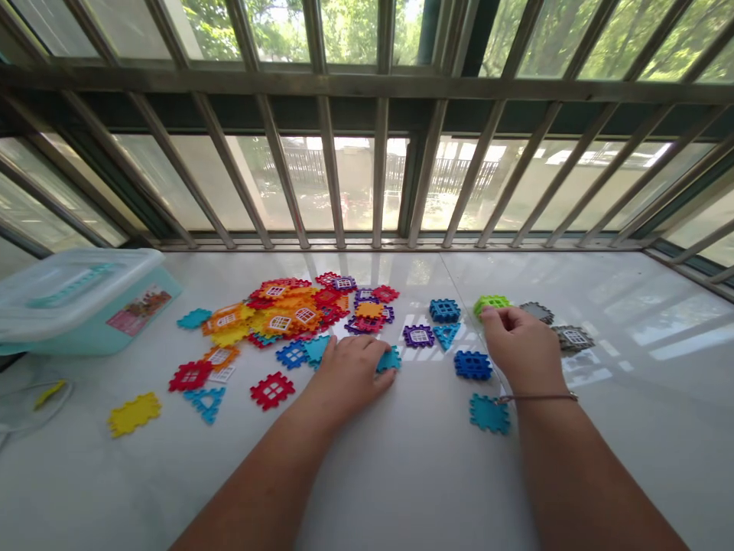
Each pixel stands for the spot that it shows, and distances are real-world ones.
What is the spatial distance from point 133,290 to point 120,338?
11.0 cm

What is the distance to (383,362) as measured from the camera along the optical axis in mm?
383

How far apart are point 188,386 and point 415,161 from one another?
690 millimetres

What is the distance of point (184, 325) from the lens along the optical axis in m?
0.460

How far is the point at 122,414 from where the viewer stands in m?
0.337

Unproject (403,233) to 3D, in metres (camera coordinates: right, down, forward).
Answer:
(0.107, -0.158, 0.683)

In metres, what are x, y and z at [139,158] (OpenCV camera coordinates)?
(-1.345, -0.912, 1.482)

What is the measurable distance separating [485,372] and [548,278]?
64.2cm

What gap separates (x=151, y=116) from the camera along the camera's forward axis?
41.8cm

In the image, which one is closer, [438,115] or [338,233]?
[438,115]

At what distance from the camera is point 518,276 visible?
0.791 m

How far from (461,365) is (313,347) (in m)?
0.249

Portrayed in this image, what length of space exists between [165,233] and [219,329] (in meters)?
0.542

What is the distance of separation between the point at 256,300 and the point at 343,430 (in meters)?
0.337

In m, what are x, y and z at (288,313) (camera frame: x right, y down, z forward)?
(-0.144, 0.092, 0.441)

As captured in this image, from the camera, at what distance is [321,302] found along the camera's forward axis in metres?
0.486

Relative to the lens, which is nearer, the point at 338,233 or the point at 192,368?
the point at 192,368

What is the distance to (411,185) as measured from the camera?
570 mm

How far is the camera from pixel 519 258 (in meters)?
0.702

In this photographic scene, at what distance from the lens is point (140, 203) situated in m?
0.654
